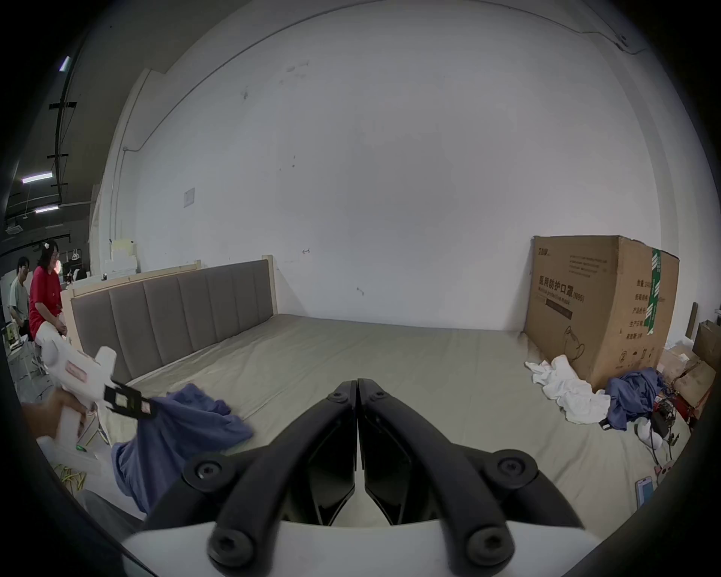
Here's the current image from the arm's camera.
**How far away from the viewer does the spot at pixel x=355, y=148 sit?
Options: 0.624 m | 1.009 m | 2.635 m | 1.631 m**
1.009 m

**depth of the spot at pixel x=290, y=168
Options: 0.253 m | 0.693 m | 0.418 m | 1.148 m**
1.148 m

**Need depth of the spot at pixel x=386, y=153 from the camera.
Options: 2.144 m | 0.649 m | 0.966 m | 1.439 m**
0.966 m

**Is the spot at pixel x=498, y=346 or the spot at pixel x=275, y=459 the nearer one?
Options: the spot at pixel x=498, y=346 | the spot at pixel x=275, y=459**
the spot at pixel x=275, y=459

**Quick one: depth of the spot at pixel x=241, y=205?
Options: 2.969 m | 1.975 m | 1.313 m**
1.313 m

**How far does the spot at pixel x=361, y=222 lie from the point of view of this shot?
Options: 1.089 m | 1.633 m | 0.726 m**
1.089 m

